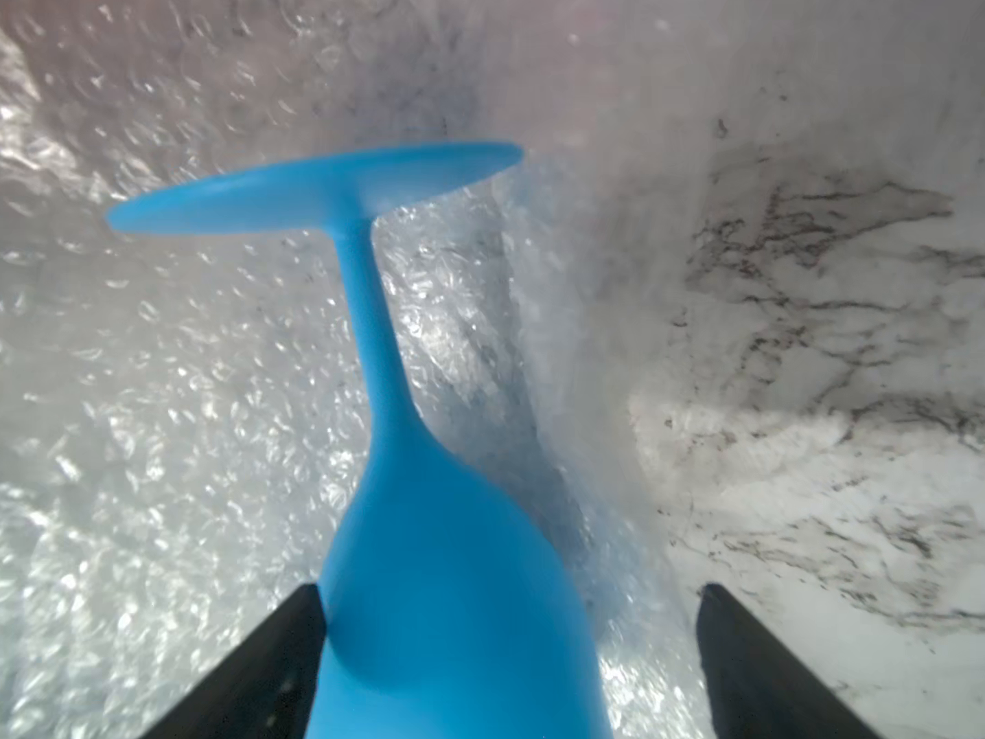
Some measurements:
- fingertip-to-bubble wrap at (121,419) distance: 181 millimeters.
